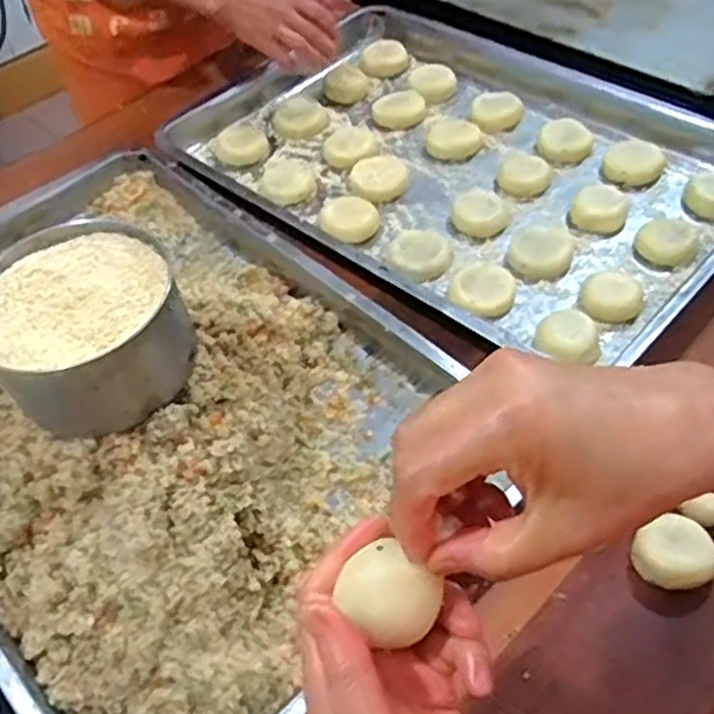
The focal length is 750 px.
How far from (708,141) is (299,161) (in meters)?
0.440

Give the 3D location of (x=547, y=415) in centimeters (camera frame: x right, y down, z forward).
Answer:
(6.7, 2.1, 26.5)

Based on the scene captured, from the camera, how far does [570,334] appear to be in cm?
64.4

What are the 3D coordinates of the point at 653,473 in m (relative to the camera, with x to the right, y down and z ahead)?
(0.107, 0.042, 0.272)

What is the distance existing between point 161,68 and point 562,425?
1041mm

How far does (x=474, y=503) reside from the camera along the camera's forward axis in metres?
0.324

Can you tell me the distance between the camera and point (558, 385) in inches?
10.76

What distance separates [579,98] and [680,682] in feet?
2.144

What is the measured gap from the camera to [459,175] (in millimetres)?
851

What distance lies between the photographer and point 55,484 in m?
0.519

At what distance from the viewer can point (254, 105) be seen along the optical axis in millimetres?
954

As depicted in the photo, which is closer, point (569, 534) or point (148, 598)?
point (569, 534)

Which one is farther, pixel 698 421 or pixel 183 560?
pixel 183 560

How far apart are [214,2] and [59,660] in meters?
0.706

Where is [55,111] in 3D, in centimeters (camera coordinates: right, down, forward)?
(-88.2, -71.7, 223.0)

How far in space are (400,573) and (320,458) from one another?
30.8cm

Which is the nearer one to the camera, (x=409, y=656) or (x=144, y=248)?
(x=409, y=656)

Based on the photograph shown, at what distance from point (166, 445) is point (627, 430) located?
34.4 cm

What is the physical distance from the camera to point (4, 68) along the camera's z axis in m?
2.144

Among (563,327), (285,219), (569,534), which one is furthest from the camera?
(285,219)

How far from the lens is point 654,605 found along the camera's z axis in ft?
1.726

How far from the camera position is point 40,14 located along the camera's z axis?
1.061m

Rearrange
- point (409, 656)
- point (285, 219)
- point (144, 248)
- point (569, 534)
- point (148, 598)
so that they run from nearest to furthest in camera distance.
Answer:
1. point (569, 534)
2. point (409, 656)
3. point (148, 598)
4. point (144, 248)
5. point (285, 219)
